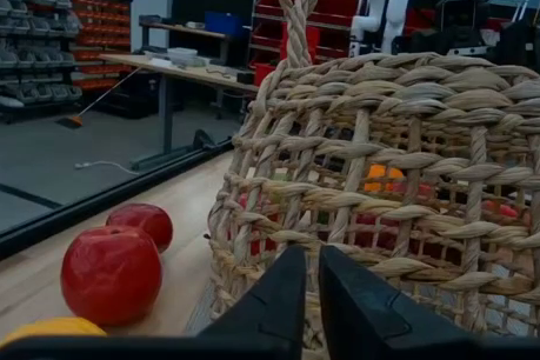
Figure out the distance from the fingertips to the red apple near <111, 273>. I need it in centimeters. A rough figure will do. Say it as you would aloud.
twenty-two centimetres
